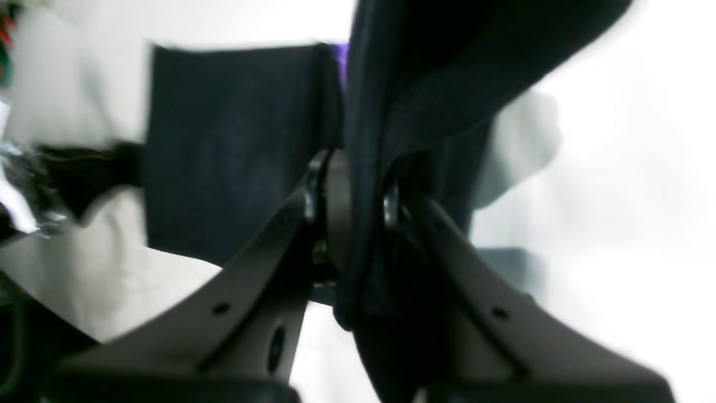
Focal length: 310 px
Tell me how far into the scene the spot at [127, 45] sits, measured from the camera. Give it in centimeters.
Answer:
Around 35.9 centimetres.
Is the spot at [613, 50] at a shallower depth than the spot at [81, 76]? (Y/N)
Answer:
Y
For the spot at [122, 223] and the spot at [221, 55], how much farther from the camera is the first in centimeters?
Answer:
The spot at [122, 223] is 8.3 centimetres farther back.
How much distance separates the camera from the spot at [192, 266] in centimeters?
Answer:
It's 33.0 centimetres away.
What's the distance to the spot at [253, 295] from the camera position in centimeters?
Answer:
Approximately 6.0 centimetres.
